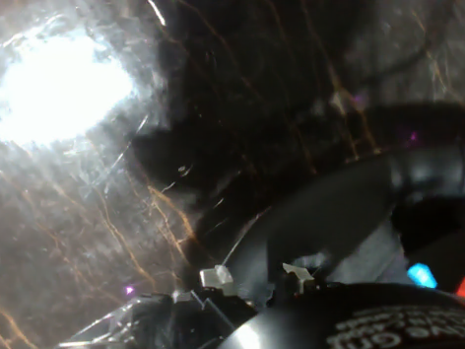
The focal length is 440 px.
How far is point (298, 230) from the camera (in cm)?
23.4
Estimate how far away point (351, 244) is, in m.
0.230
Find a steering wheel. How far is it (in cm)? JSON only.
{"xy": [324, 221], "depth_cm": 23.3}
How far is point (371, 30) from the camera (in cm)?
30.3
